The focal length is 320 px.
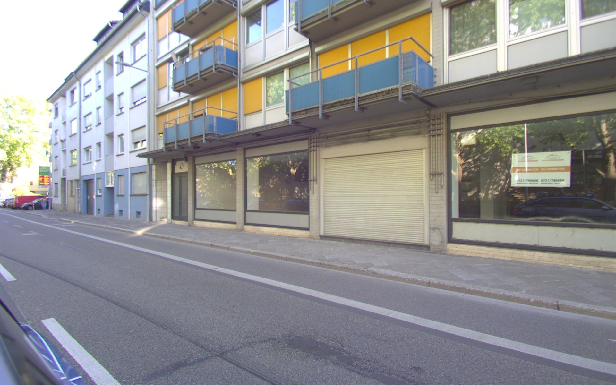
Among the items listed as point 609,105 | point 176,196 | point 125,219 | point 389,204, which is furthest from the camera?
point 125,219

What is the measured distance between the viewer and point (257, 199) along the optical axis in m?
13.6

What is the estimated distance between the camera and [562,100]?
642 centimetres

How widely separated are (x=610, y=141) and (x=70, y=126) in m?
39.2

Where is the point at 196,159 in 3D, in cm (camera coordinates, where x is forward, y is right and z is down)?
(1568, -521, -150)

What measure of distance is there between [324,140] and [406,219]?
3.50 m

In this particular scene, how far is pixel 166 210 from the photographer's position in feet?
61.9

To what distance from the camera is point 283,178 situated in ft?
67.1

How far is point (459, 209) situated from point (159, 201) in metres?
16.1

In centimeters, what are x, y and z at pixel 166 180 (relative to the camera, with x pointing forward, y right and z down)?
(1888, -807, -65)

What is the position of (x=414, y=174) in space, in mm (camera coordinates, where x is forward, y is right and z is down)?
(8419, 2925, -435)

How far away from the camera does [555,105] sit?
6.47m

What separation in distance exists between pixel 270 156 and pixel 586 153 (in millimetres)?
11976

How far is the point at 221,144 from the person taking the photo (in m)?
13.4

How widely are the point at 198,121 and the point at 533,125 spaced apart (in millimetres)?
11027

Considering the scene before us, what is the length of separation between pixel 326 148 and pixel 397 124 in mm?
2482

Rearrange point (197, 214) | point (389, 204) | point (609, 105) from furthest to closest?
point (197, 214) > point (389, 204) > point (609, 105)

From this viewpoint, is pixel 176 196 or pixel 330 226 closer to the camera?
pixel 330 226

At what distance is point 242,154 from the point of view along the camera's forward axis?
1312 centimetres

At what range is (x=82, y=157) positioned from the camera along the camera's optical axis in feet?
93.7

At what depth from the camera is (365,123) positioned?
9.27 metres

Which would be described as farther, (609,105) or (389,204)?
(389,204)
